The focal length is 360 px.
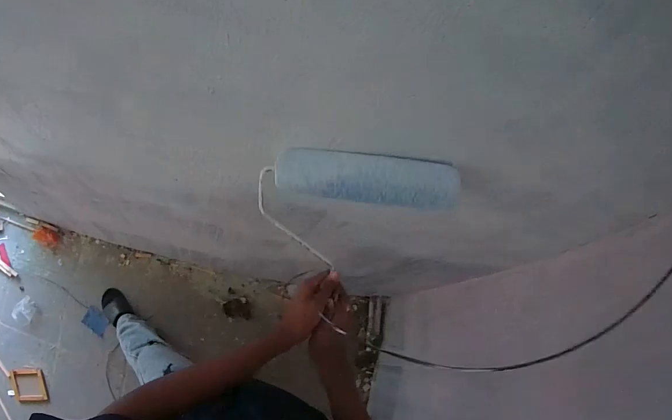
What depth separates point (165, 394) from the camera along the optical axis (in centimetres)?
39.0

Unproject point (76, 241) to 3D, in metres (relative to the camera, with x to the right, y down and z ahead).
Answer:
(-1.058, 0.156, 1.180)

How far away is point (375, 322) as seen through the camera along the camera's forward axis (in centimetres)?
159.3

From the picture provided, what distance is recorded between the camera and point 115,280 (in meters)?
1.21

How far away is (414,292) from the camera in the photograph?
1.34 metres

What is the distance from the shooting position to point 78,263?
1.16 m

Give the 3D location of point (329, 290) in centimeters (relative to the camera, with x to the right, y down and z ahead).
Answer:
(-0.7, 11.8, 51.0)

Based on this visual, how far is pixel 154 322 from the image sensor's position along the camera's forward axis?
1.17 metres

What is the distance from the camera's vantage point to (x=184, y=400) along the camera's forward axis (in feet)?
1.38

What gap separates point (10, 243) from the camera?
102.8cm

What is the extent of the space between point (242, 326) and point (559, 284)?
3.718 ft

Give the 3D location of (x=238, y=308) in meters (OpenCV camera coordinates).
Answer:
(-0.380, 0.402, 1.361)

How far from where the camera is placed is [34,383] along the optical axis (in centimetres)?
90.3

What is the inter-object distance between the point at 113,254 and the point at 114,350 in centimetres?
41.0

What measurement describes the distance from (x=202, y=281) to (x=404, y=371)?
2.977 feet
